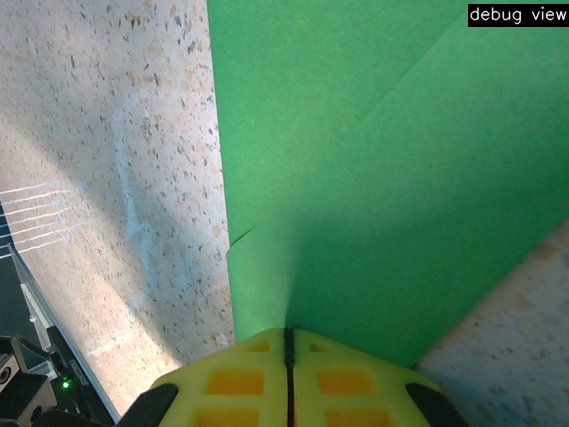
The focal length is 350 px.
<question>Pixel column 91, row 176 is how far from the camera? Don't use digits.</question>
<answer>Seven inches.</answer>
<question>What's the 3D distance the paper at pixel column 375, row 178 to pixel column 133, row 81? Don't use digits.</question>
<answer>Four inches.</answer>
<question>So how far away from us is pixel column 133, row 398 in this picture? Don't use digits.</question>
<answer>Ten inches.</answer>
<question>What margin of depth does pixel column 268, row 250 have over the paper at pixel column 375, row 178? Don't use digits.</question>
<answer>One inch.</answer>
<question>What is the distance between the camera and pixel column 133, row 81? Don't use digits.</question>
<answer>Five inches.</answer>
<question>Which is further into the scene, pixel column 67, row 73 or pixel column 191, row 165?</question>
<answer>Pixel column 67, row 73.</answer>
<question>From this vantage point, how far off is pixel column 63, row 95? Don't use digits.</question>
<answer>Seven inches.</answer>
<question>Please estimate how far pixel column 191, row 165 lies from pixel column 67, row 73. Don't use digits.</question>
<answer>Four inches.</answer>
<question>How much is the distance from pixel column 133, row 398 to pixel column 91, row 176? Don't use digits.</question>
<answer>Seven inches.</answer>
